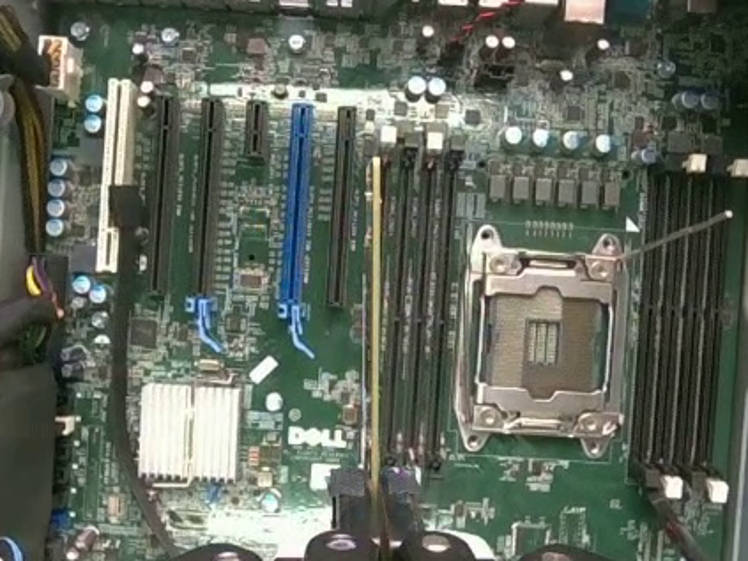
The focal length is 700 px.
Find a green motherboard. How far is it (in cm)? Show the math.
Pixel: (289, 142)
Edge pixels: (73, 300), (738, 293)
Size in pixels = sqrt((738 - 73)^2 + (300 - 293)^2) = 665 px
True size: about 30.3 cm
Distance from the camera = focal length * true size / size in pixels = 700 * 30.3 / 665 = 31.9 cm
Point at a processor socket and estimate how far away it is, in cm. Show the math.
Pixel: (540, 363)
Edge pixels: (537, 434), (545, 251)
Size in pixels = sqrt((545 - 537)^2 + (434 - 251)^2) = 183 px
True size: about 8.3 cm
Distance from the camera = focal length * true size / size in pixels = 700 * 8.3 / 183 = 31.7 cm
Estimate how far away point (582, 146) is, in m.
0.32
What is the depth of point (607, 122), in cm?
31.9
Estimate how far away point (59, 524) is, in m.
0.31
